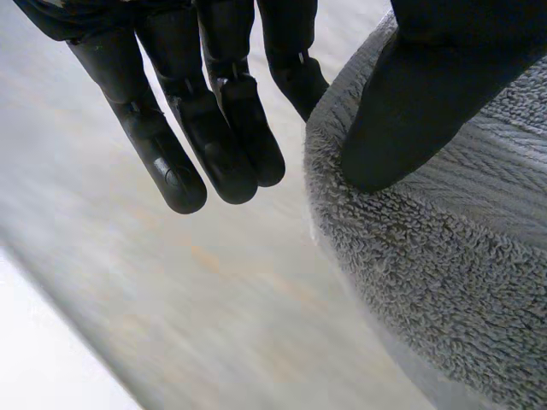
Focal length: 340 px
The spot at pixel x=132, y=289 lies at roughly 516 mm from the camera.
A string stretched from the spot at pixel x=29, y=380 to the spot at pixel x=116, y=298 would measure 179 mm.
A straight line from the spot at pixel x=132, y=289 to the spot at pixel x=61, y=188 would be 230 mm long.
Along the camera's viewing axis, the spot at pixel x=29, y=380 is 509 mm out.
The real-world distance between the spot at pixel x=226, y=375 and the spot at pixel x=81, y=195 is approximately 381 mm.
